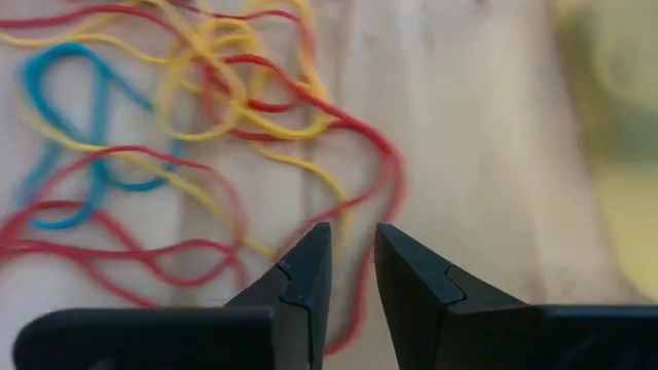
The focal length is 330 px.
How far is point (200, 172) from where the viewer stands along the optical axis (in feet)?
0.399

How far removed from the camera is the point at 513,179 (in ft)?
0.435

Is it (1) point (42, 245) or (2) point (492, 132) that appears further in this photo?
(2) point (492, 132)

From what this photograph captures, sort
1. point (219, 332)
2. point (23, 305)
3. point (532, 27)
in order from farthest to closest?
point (532, 27) > point (23, 305) > point (219, 332)

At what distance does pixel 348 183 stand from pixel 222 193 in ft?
0.150

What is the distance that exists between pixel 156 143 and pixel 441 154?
0.109 metres

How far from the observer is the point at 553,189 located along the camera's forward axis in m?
0.133

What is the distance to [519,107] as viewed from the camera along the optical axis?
14.3cm

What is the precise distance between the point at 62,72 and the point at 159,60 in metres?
0.037

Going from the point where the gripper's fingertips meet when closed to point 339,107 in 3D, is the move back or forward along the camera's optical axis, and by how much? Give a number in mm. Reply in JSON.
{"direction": "forward", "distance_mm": 26}

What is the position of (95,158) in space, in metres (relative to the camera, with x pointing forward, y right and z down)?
(0.120, -0.083, -0.009)

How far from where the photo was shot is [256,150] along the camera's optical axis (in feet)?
0.415

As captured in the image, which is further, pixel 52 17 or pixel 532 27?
pixel 532 27

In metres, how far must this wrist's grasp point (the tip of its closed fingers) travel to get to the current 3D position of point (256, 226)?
0.037

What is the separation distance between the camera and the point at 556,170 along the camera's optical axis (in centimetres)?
13.6

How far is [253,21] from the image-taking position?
0.471 feet

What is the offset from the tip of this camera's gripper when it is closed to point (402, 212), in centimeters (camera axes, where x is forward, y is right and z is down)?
(1.6, 1.7, -0.8)

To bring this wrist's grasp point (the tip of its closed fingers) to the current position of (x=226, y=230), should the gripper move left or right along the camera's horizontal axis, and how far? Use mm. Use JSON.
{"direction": "left", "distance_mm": 45}

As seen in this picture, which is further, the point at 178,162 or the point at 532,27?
the point at 532,27

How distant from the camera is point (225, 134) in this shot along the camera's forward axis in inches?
4.99

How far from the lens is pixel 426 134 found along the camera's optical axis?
5.32 inches

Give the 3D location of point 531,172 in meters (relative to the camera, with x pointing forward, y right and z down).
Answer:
(0.134, 0.082, -0.005)

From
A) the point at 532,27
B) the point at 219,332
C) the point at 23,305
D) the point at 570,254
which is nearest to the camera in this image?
the point at 219,332

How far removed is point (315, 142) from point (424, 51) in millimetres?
66

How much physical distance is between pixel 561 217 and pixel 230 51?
14.7 cm

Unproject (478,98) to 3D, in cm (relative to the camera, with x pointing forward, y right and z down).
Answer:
(14.3, 6.5, -3.7)

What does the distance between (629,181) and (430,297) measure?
106 mm
